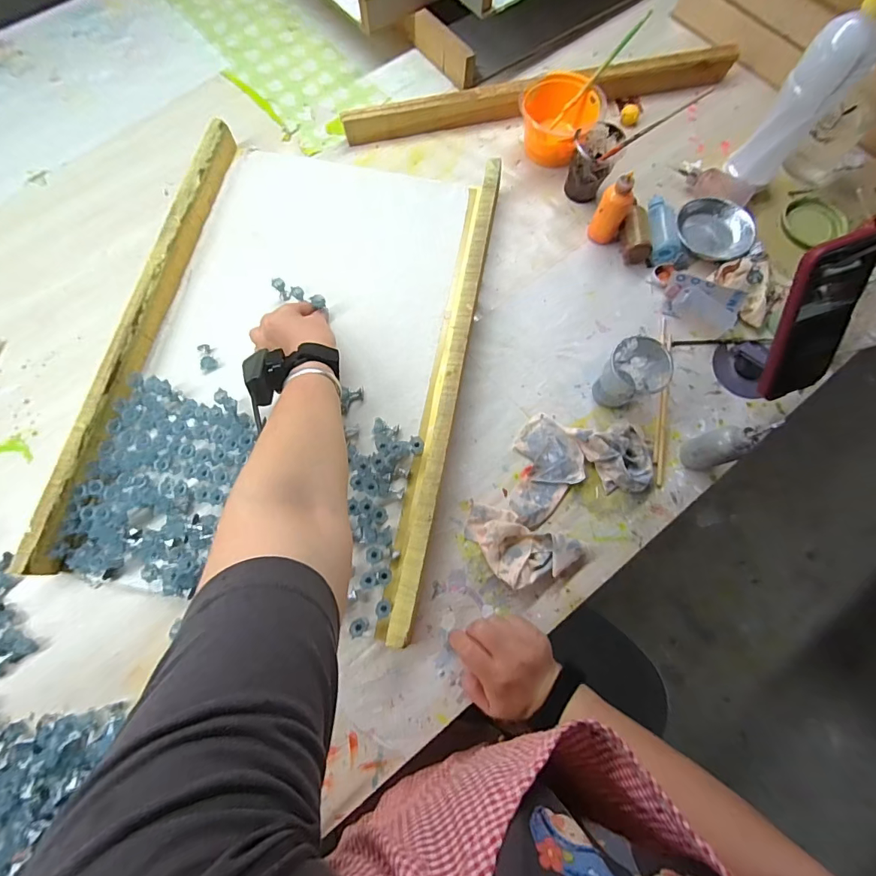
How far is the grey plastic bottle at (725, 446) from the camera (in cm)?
44.1
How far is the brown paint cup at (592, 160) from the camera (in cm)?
57.4
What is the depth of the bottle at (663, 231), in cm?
56.3
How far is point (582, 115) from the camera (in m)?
0.556
